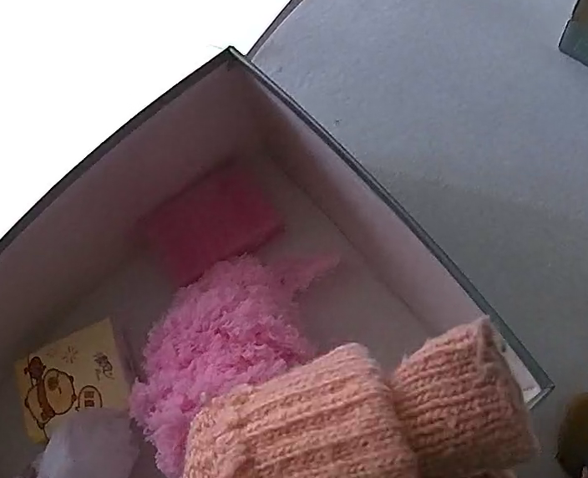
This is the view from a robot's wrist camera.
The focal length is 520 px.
### Which is farther away in this picture, the spot at pixel (504, 476) or the spot at pixel (264, 282)? Answer in a sentence.
The spot at pixel (264, 282) is farther.

### What is the distance between the camera and the spot at pixel (107, 333)? No need to be exact. Answer in a sentence.
I'd say 272 millimetres.

### Could you estimate how far the spot at pixel (480, 242) is from the camera? No need to be exact. Tell me briefly.
Maybe 283 millimetres.

### How far away does the spot at pixel (129, 211) sit from the point where this was shot? No need to be exact. Tell me briefly.
Maybe 274 millimetres.

### So how far away from us is the spot at pixel (41, 267) in this picture? No need to be exact. Tell me briefly.
249 millimetres from the camera.

### Estimate the camera's range to the spot at pixel (159, 177). No need to be exact. Tell me briefly.
Estimated at 270 millimetres.

### Measure how far the spot at pixel (480, 242) and the spot at pixel (107, 333) are from each other. No need to be exact. Answer in a sentence.
It comes to 217 millimetres.

